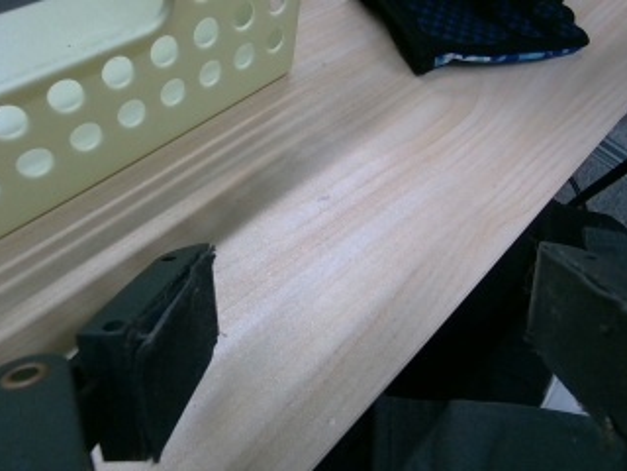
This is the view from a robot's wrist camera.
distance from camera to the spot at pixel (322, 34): 20.0cm
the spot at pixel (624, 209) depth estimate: 104.2cm
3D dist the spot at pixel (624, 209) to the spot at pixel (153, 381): 128.1cm
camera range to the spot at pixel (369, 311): 13.3cm
